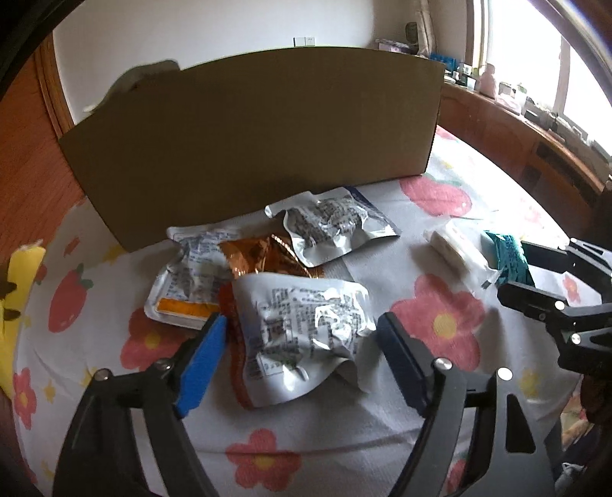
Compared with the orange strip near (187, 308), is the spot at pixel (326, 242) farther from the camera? yes
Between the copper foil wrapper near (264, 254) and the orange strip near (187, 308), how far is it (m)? Estimated: 0.057 meters.
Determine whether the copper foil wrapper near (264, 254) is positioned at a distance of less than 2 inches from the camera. no
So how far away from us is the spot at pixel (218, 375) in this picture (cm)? Around 10.7 centimeters.
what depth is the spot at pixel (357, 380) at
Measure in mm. Its depth is about 102 millimeters.
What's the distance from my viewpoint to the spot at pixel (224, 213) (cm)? The camera is 17.9 centimeters from the spot at pixel (224, 213).
